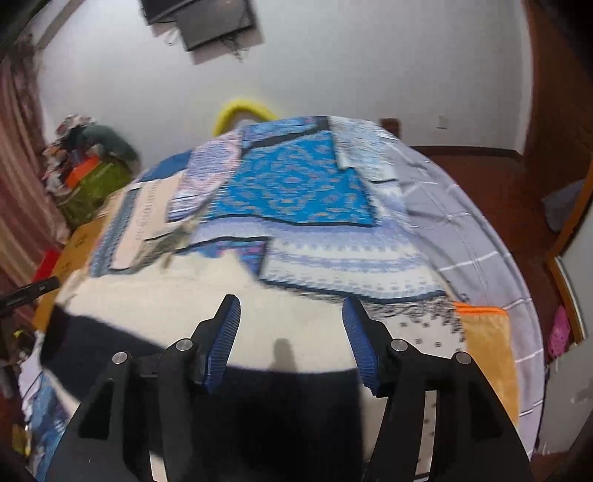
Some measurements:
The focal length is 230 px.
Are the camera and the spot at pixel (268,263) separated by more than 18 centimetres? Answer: Yes
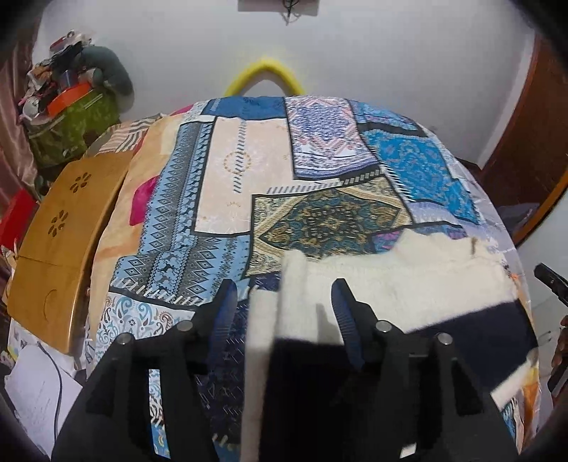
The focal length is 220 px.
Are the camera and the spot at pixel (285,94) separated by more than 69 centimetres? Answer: Yes
